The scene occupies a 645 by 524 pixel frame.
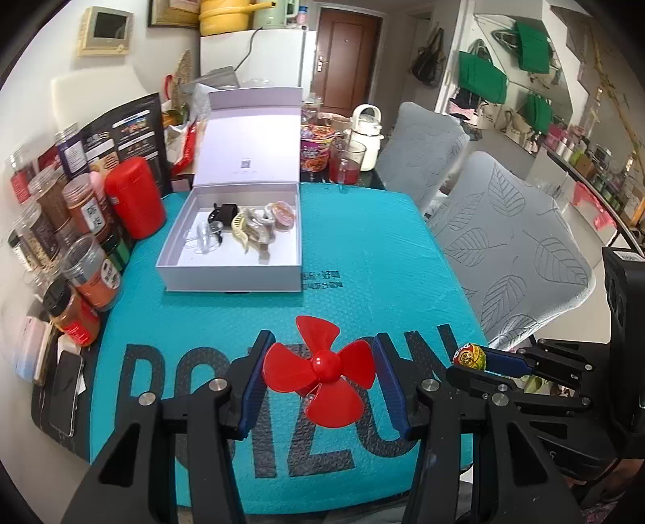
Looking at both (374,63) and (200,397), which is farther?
(374,63)

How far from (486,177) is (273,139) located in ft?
1.665

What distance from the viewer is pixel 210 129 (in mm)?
456

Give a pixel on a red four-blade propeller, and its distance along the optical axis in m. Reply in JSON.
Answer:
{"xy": [322, 369], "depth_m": 0.097}

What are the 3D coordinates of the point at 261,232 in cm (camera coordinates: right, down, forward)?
(-9.7, -6.7, 39.3)

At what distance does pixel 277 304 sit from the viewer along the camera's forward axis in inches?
14.09

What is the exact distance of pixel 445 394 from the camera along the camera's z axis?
7.0cm

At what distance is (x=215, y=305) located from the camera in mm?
343

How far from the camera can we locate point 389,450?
0.231 metres

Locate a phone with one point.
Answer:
(65, 394)

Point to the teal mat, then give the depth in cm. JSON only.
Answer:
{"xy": [362, 261], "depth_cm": 43.0}

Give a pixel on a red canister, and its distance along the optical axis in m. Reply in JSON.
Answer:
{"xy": [135, 198], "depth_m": 0.352}

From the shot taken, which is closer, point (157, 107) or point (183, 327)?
point (183, 327)

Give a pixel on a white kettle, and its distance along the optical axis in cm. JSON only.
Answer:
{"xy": [367, 137], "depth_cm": 58.2}

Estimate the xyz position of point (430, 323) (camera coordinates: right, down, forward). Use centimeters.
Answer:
(17.4, 7.9, 36.0)

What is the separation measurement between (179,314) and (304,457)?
0.862 ft

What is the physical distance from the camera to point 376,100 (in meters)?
2.978

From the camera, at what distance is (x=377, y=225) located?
496mm

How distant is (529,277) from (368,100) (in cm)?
385.3

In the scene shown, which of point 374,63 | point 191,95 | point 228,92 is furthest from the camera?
point 374,63

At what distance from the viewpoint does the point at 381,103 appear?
9.436ft

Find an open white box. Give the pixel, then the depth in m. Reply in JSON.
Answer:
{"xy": [229, 277], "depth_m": 0.339}

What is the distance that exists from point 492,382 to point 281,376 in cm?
13.2
